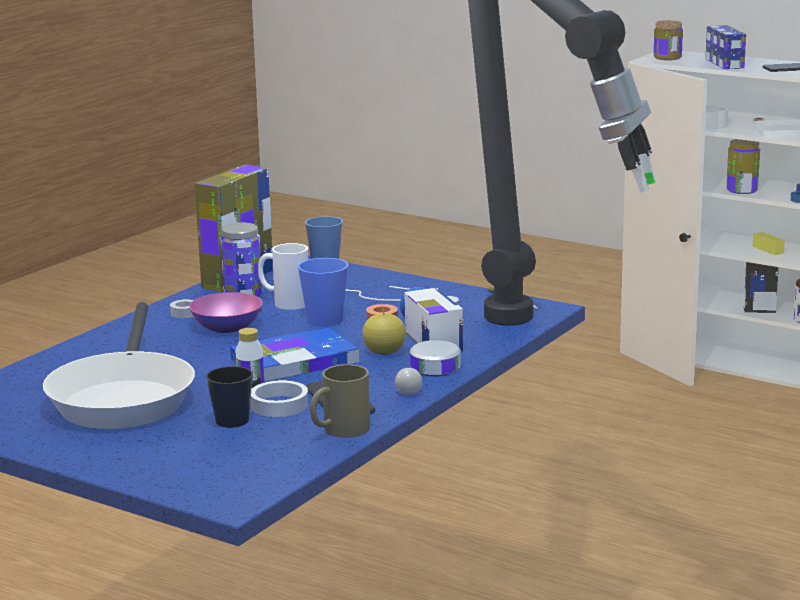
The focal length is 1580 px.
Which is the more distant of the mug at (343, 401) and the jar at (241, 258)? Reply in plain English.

Probably the jar.

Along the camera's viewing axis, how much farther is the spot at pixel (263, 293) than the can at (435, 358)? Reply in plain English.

That's about 1.4 ft.

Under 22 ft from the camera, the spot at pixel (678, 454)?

yes

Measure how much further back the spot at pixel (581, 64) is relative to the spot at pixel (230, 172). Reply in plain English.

The spot at pixel (581, 64) is farther by 8.5 ft.

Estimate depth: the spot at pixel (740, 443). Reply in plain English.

About 13.7 ft from the camera.

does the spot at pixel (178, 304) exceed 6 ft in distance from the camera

yes

